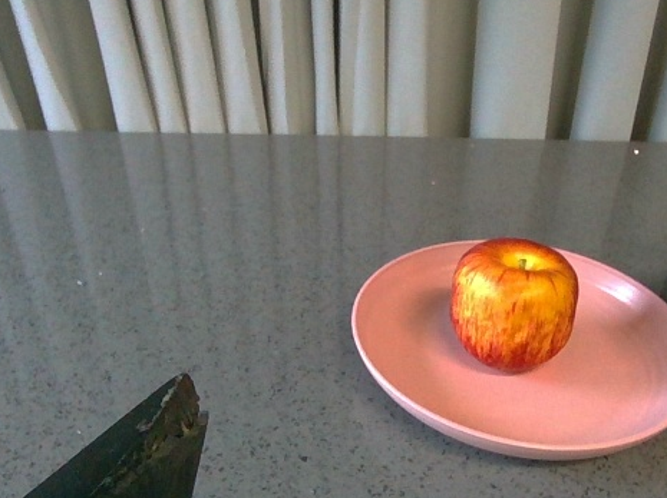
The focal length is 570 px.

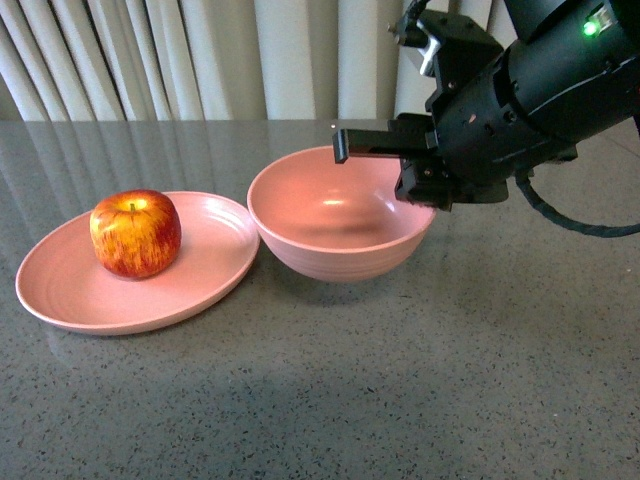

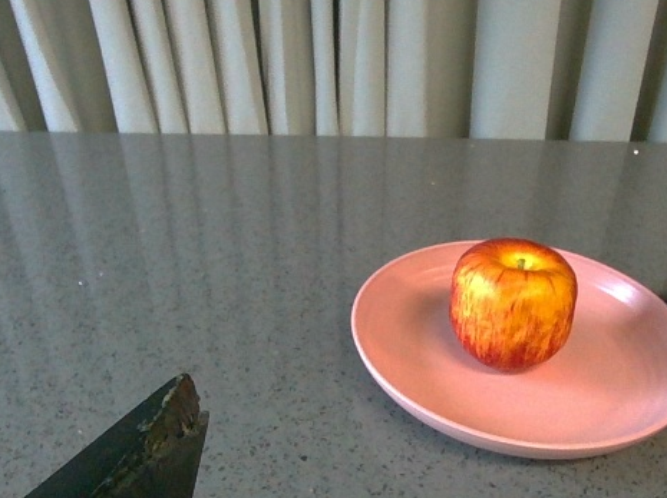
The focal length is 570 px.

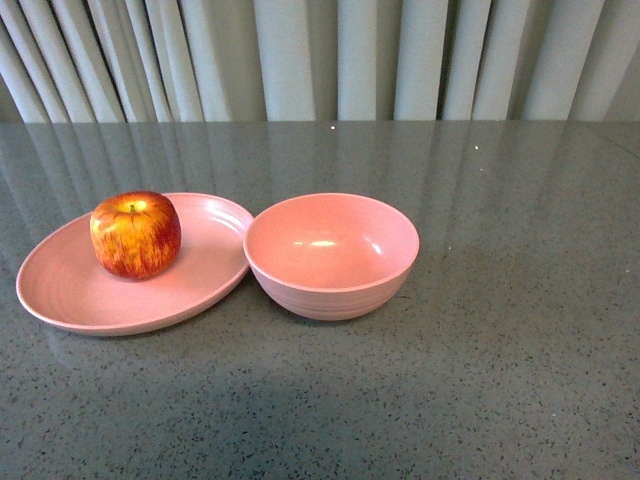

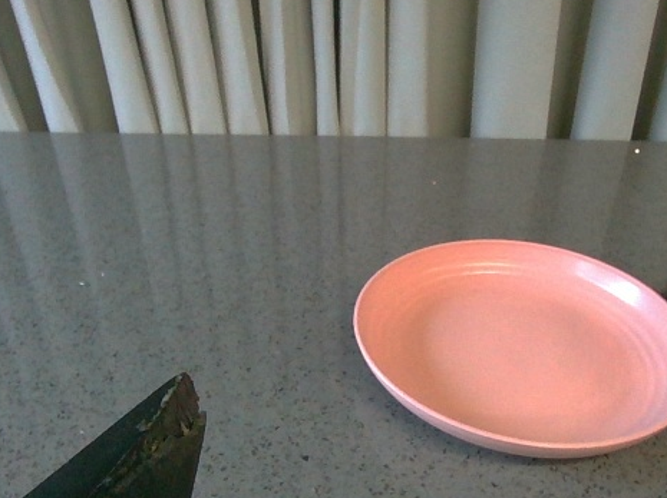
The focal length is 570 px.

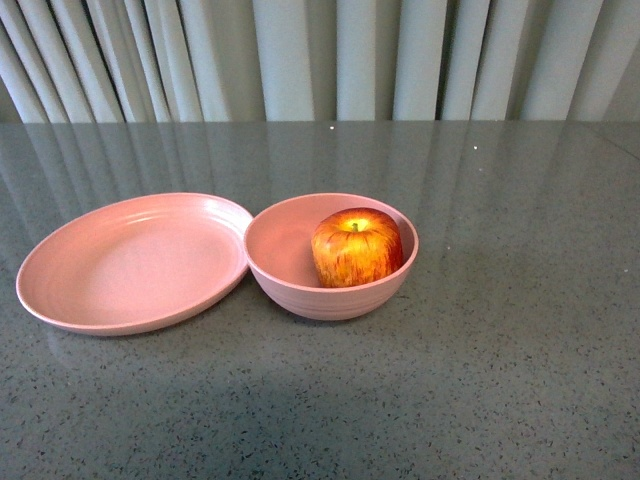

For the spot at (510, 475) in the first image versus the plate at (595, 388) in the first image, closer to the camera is the spot at (510, 475) in the first image.
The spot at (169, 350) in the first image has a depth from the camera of 35.5 cm.
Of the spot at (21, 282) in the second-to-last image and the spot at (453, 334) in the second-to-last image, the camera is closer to the spot at (453, 334) in the second-to-last image.
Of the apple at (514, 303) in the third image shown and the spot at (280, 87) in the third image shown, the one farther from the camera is the spot at (280, 87) in the third image shown.
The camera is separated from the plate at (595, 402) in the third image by 29.7 cm.
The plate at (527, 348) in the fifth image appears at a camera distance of 33.9 cm.
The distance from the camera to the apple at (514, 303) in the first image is 28.6 cm.
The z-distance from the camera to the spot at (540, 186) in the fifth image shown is 57.9 cm.
